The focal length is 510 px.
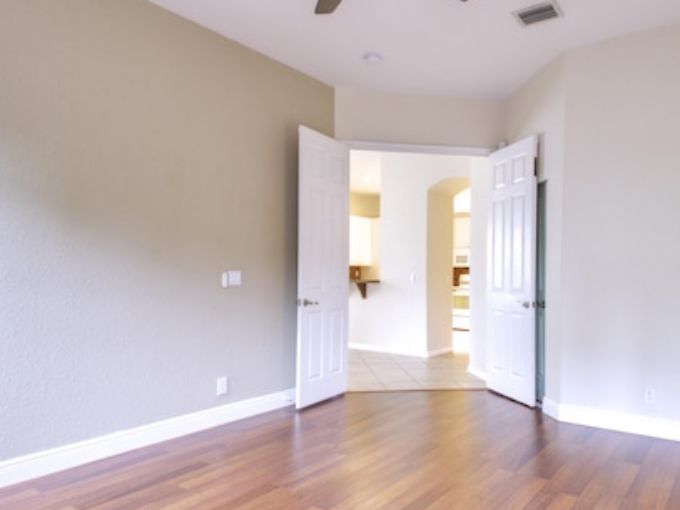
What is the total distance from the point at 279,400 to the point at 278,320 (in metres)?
0.67

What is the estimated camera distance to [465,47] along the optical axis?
392 centimetres

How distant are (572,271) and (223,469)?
2806 millimetres

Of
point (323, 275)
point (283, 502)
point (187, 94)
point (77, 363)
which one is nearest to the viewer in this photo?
point (283, 502)

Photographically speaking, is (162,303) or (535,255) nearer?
(162,303)

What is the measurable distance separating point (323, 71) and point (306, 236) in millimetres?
1433

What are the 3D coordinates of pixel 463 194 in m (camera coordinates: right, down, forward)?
(2.58, -1.23, 10.59)

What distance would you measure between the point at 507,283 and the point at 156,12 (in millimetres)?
3410

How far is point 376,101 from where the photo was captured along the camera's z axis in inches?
192

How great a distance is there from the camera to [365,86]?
4.77m

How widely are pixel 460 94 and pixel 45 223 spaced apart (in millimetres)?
3651

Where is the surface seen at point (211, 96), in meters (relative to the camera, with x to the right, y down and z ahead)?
(-0.93, -1.15, 3.83)

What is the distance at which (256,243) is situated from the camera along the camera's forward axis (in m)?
4.14

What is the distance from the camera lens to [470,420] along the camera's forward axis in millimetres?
3865

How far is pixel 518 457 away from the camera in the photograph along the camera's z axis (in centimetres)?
306

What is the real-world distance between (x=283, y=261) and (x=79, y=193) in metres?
1.72

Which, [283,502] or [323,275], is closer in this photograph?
[283,502]

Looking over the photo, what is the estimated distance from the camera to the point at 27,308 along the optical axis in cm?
279

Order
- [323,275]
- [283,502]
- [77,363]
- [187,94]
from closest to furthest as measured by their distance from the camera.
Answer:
[283,502] < [77,363] < [187,94] < [323,275]

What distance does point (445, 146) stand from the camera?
4925mm

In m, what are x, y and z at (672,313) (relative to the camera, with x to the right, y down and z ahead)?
(2.25, 0.40, 3.35)

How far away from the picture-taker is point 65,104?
3.01 metres

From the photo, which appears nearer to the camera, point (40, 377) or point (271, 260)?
point (40, 377)
